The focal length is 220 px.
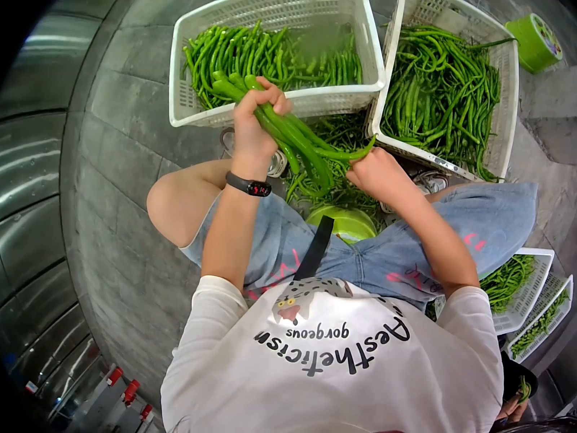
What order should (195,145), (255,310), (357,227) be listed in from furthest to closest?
1. (195,145)
2. (357,227)
3. (255,310)

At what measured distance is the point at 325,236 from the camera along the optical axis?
469 millimetres

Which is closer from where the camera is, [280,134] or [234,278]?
[280,134]

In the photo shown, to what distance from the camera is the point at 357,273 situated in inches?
15.12

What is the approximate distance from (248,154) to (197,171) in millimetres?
169

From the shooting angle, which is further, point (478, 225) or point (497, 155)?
point (497, 155)

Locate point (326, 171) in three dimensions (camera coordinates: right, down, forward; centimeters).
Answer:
(5.8, -6.8, 32.8)

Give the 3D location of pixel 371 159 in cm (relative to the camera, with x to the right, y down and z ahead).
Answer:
(12.1, -8.5, 30.4)

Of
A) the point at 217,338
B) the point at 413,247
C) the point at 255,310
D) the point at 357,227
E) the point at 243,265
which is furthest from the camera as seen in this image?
the point at 357,227

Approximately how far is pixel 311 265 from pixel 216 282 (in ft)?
0.611

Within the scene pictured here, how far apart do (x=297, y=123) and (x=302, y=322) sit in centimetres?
27.3

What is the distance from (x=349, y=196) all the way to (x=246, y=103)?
0.518 meters

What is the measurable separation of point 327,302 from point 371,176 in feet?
0.618

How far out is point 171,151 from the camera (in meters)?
0.851

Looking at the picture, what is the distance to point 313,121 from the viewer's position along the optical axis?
681mm

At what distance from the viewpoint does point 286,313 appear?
278 millimetres

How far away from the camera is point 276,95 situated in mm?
256

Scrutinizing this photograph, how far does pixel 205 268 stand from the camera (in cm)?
33.1

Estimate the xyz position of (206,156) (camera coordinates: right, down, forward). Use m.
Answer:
(-0.325, -0.232, 0.803)

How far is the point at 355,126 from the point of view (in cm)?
65.9

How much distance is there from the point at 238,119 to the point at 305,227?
28.0 centimetres

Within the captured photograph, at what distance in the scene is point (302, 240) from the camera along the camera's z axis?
441mm

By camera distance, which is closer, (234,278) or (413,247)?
(234,278)
